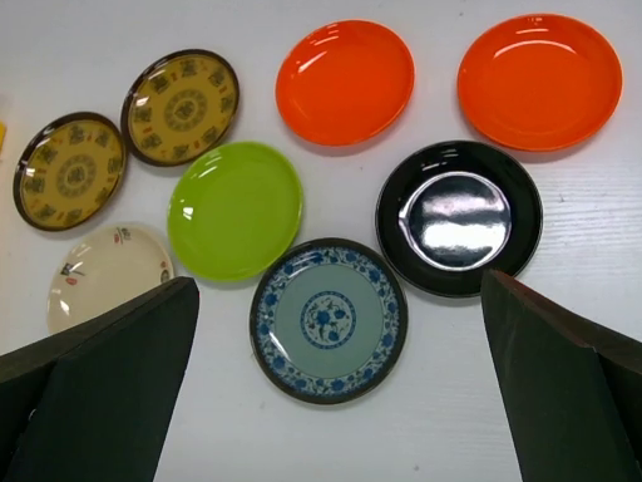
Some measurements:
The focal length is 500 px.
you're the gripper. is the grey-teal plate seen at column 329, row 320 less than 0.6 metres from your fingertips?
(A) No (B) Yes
B
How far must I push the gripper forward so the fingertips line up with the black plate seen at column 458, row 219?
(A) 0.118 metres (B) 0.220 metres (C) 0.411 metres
B
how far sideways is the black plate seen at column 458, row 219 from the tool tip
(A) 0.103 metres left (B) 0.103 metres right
B
